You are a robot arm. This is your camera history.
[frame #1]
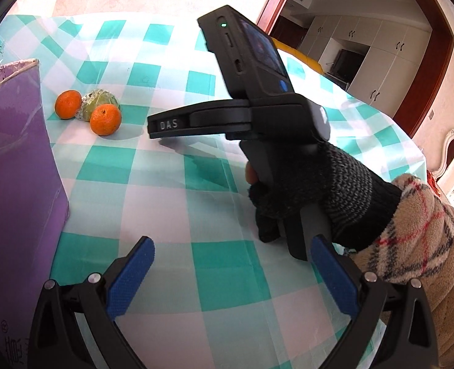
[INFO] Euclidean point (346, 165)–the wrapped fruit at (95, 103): 28.6 cm
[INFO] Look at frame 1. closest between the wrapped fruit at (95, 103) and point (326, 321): point (326, 321)
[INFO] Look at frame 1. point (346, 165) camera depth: 11.0 cm
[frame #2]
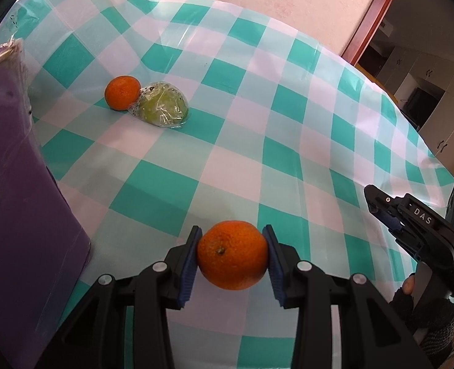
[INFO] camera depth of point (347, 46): 45.8 cm
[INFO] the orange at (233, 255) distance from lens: 8.7 cm
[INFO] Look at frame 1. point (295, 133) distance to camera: 9.3 cm
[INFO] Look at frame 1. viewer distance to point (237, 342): 9.7 cm
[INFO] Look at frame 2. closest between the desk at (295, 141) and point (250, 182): point (250, 182)
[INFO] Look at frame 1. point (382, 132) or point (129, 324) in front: point (129, 324)
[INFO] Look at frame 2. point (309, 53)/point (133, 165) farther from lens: point (309, 53)
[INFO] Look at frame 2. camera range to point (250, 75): 27.2 cm
